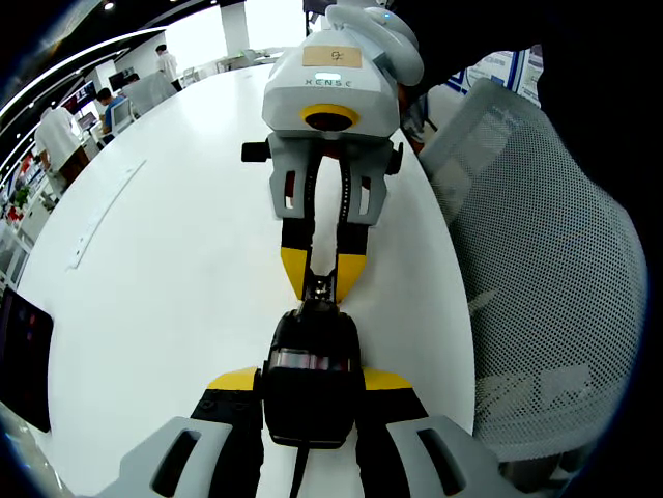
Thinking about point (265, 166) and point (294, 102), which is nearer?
point (294, 102)

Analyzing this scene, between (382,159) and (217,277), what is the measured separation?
181 mm

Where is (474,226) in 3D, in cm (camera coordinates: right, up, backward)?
(19.3, 4.2, -22.5)

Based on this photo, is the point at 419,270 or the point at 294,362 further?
the point at 419,270

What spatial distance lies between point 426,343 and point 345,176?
6.10 inches

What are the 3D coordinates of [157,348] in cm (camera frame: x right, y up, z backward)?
(-16.2, -8.6, -15.7)

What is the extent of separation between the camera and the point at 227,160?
12.12 inches

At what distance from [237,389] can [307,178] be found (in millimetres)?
137

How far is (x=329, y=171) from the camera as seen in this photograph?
28.5 cm

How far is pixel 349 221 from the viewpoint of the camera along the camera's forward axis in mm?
152

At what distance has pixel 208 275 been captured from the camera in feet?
0.658

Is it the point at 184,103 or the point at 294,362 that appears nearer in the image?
the point at 294,362

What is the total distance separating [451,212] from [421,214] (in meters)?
0.063

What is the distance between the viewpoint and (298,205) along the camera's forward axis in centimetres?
15.5

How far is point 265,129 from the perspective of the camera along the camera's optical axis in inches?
14.40

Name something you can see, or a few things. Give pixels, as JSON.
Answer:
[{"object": "grey mesh chair", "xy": [540, 258]}]

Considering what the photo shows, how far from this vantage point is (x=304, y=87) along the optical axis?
61 millimetres

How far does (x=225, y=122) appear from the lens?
404 millimetres
